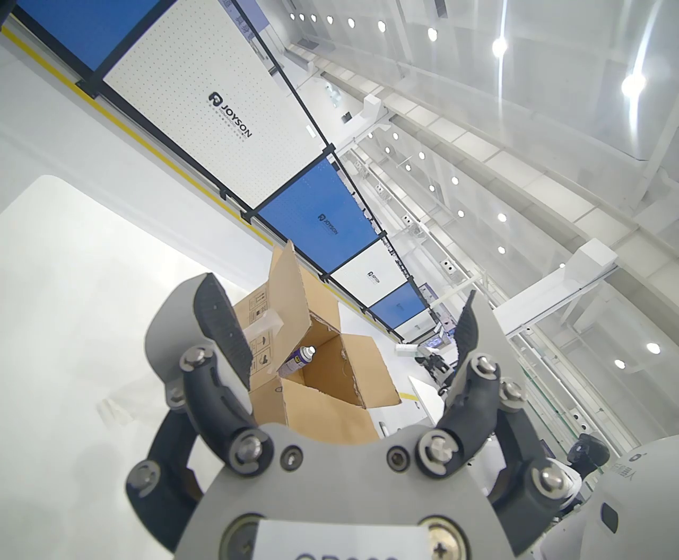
* **far object the high white ceiling at pixel (531, 155) vs point (252, 233):** the high white ceiling at pixel (531, 155)
* **point (506, 85) depth (from camera):** 700 cm
* **closest to lens, point (464, 117) or point (554, 26):** point (554, 26)
* **far object point (362, 342) vs point (593, 304):** point (593, 304)
* **point (380, 266) z-depth:** 409 cm
